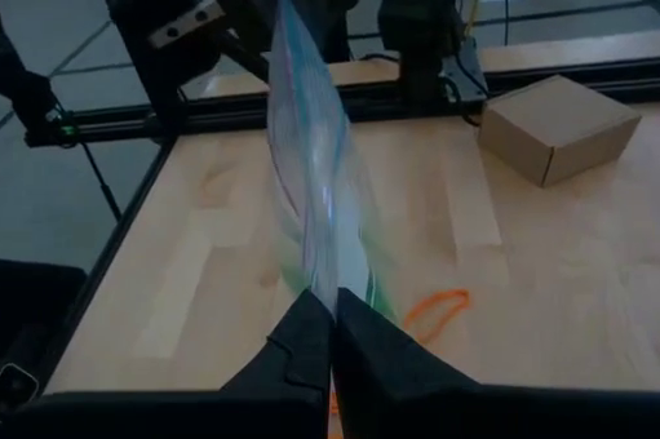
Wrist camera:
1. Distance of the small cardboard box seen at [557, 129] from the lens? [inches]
about 17 in
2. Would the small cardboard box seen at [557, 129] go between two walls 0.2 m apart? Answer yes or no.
yes
